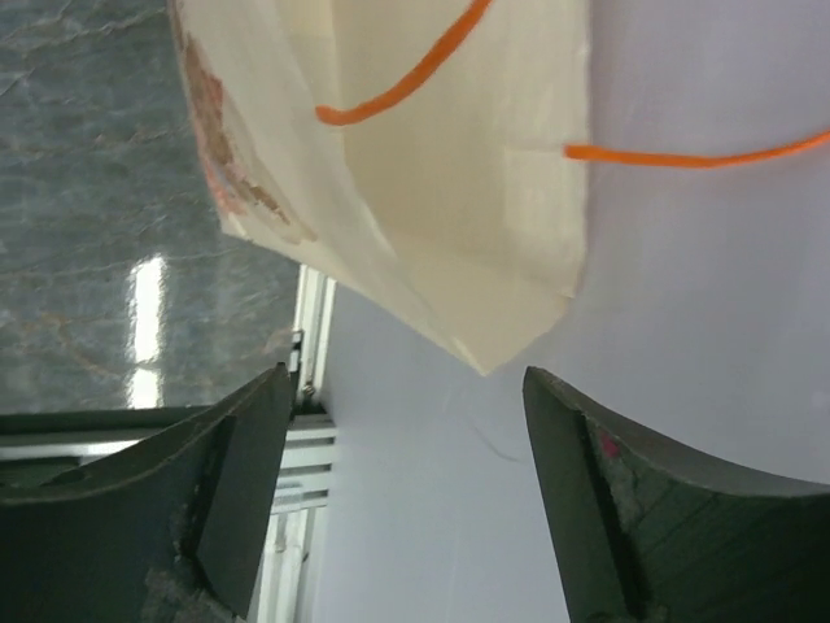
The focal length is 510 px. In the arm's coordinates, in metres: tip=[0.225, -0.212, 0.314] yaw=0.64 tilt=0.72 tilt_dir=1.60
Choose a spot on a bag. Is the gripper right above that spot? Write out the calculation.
Bag: at (438, 207)
Going straight down, the gripper lands at: (238, 242)
Error right in the picture ≈ 0.100 m
Error up in the picture ≈ 0.034 m
Picture right, in the arm's axes = (cos(yaw), sin(yaw)) = (cos(0.64), sin(0.64)) = (0.802, 0.597)
Picture up, in the arm's axes = (-sin(yaw), cos(yaw)) = (-0.597, 0.802)
Move = error right × picture right + error up × picture up = 0.100 × (0.802, 0.597) + 0.034 × (-0.597, 0.802) = (0.060, 0.087) m
Goal = tip + move = (0.225, -0.212) + (0.060, 0.087) = (0.285, -0.125) m
Distance to move = √(0.060² + 0.087²) = 0.106 m
Lined up (within 0.02 m)? 0.106 ≥ 0.02, so no
